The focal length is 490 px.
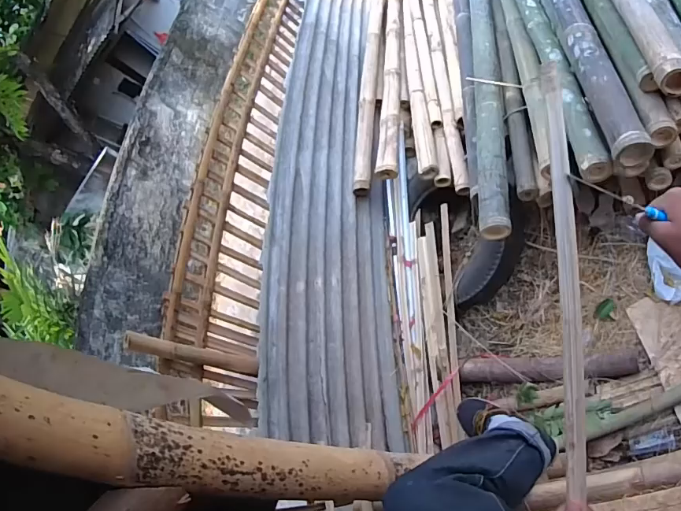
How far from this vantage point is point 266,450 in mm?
562

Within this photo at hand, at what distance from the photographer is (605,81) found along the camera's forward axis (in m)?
0.898

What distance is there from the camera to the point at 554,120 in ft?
1.302

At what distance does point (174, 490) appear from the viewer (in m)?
0.464

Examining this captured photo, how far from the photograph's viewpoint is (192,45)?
5447mm

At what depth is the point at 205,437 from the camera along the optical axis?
515mm

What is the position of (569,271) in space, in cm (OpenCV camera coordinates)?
(19.1, 1.4, 37.4)

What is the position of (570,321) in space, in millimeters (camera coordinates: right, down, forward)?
(190, 58, 371)

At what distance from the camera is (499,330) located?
1.588m

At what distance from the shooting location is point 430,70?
72.76 inches

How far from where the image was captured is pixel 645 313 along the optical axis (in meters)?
1.236
